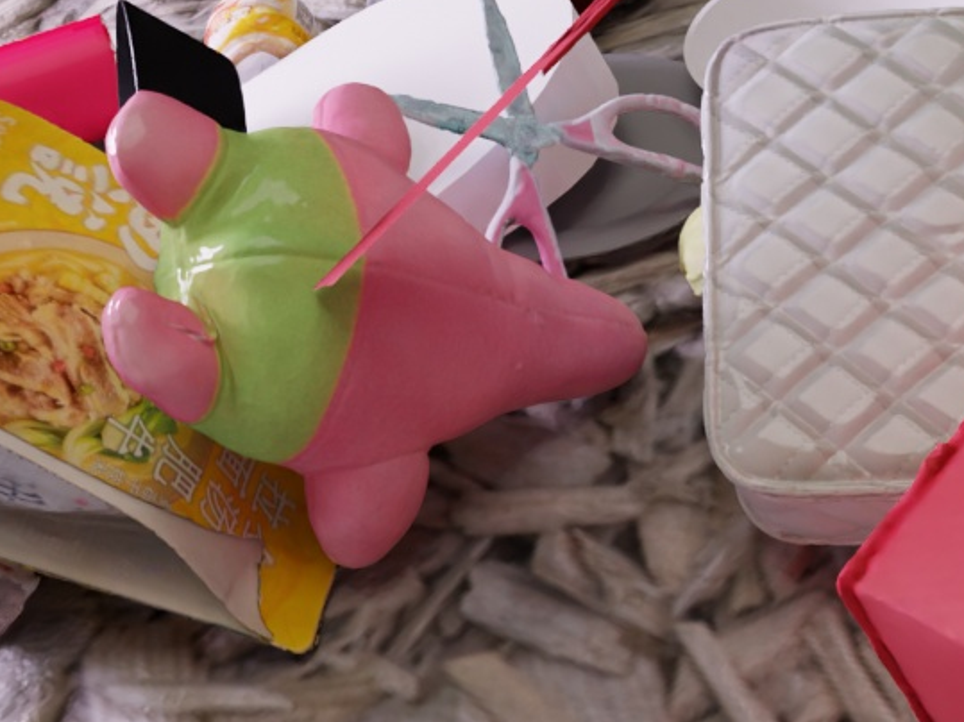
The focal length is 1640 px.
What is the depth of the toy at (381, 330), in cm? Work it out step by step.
Edges: (123, 104), (485, 424)
Real span ≈ 18.3 cm
Span in the image = √((485 - 123)² + (424 - 104)²) = 483 px
Distance = focal length × real span / span in the image = 1640 × 18.3 / 483 = 62.1 cm
